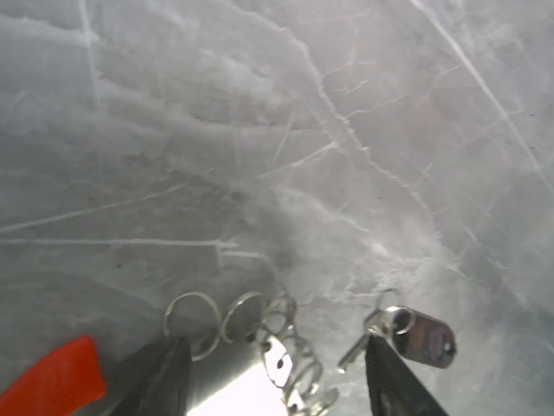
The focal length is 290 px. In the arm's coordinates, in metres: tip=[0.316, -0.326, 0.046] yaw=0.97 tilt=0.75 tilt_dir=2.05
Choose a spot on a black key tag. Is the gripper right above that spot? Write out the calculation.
Black key tag: pixel (424, 344)
Going straight down, the gripper lands at: (246, 329)
Offset right in the image: about 0.102 m
Offset up in the image: about -0.018 m
Image right, in the arm's axes = (cos(yaw), sin(yaw)) = (cos(0.97), sin(0.97)) = (0.565, 0.825)
Image up, in the arm's axes = (-sin(yaw), cos(yaw)) = (-0.825, 0.565)
Move = offset right * image right + offset up * image up = 0.102 * (0.565, 0.825) + (-0.018) * (-0.825, 0.565) = (0.072, 0.074) m
Goal = tip + move = (0.316, -0.326) + (0.072, 0.074) = (0.388, -0.252) m
Length of the move = sqrt(0.072^2 + 0.074^2) = 0.103 m
Lined up (within 0.02 m)? 0.103 >= 0.02, so no
